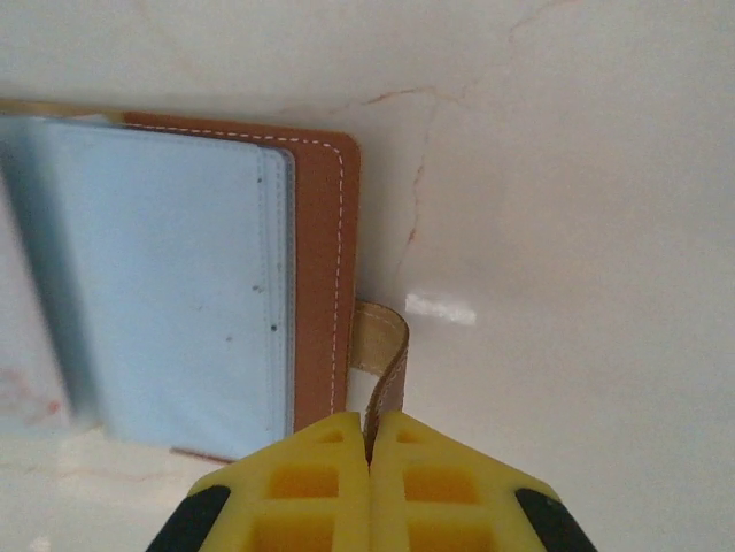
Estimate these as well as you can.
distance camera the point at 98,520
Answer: 17.8 centimetres.
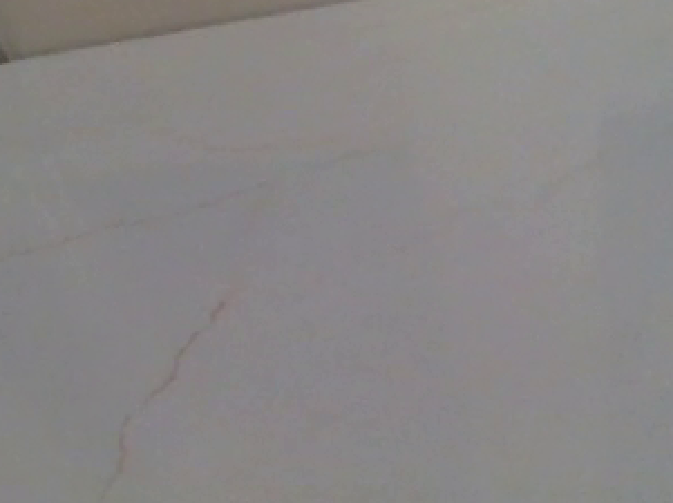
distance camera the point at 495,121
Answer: 38.6 centimetres.
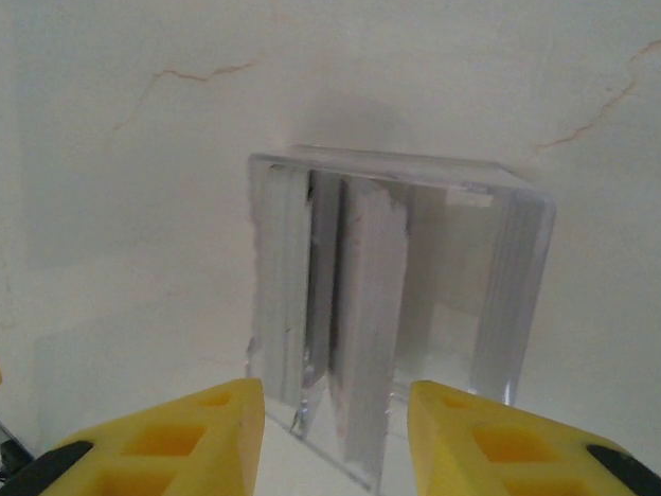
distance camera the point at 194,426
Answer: 7.0 centimetres.
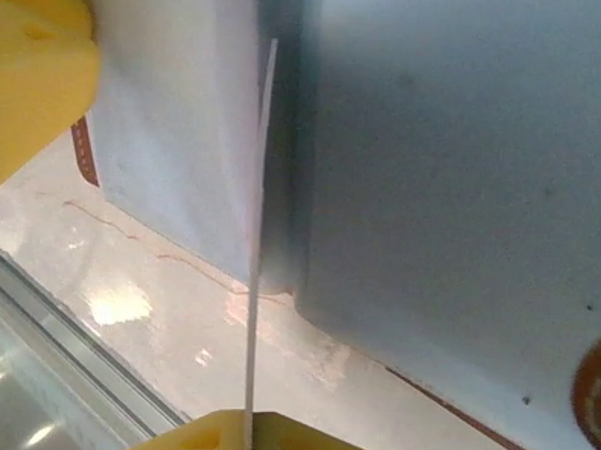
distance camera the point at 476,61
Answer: 7.8 centimetres.
